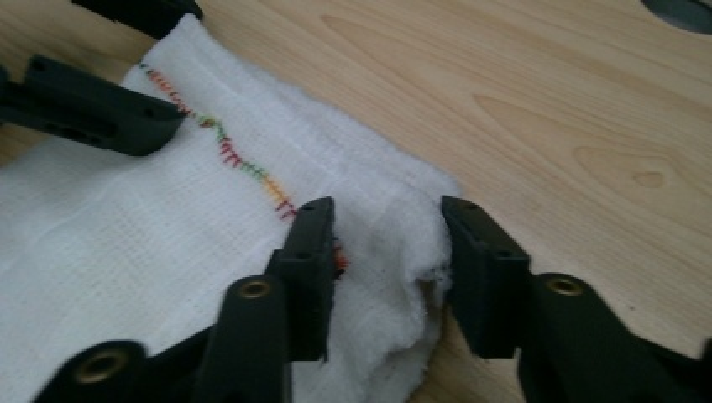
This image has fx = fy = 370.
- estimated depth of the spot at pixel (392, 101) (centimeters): 13.7
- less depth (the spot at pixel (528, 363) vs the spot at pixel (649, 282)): spot at pixel (528, 363)
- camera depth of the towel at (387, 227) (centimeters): 8.9
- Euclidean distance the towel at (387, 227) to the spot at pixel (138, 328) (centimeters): 6.4
